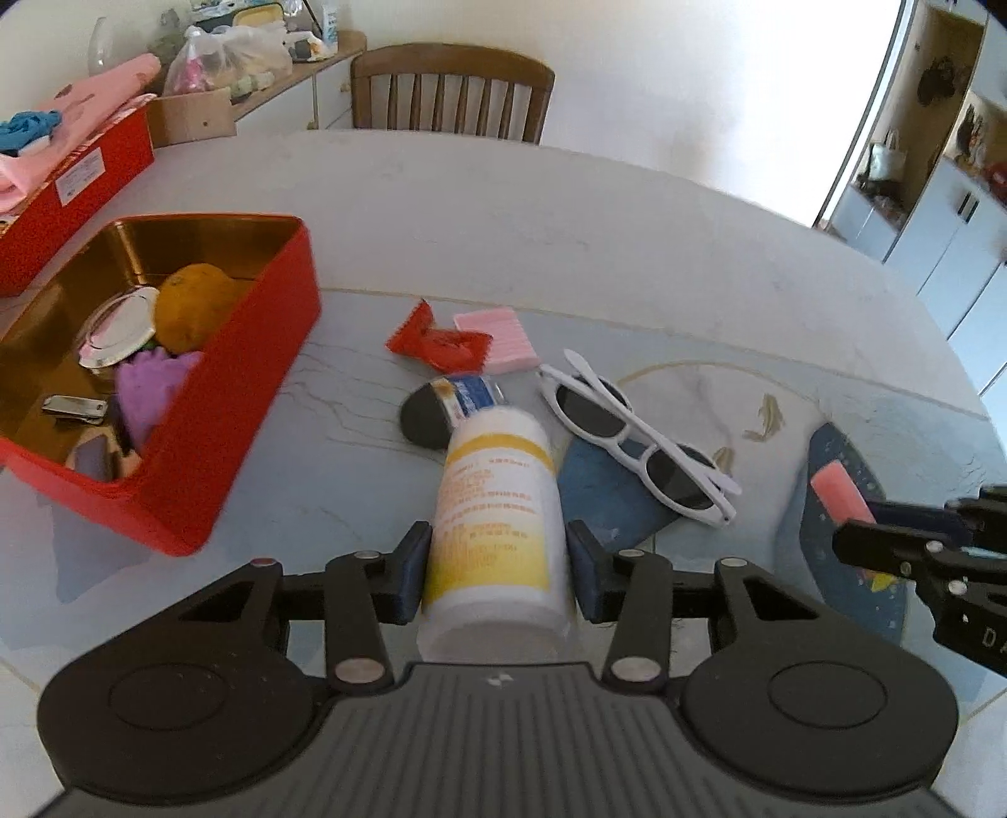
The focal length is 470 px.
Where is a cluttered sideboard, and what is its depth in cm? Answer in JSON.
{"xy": [264, 55], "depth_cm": 50.0}
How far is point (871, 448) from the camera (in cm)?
26.5
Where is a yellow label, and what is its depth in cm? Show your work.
Position in the image: (493, 516)
Endpoints: (435, 518), (542, 521)
Apparent size = sqrt((542 - 435)^2 + (521 - 518)^2) = 107 px
True size ≈ 3.0 cm
Depth = focal length * true size / apparent size = 470 * 3.0 / 107 = 13.2 cm
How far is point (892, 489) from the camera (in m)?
0.245
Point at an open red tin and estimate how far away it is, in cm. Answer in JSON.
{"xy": [190, 391], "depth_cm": 15.8}
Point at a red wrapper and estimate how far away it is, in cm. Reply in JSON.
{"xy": [439, 340], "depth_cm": 24.5}
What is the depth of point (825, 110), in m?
0.797
